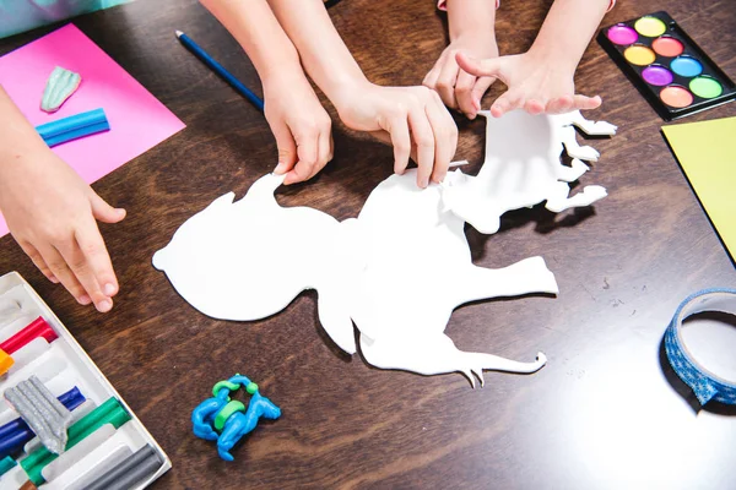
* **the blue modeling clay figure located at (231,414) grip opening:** 6.0 cm.
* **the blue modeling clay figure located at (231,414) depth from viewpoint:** 75.6 cm.
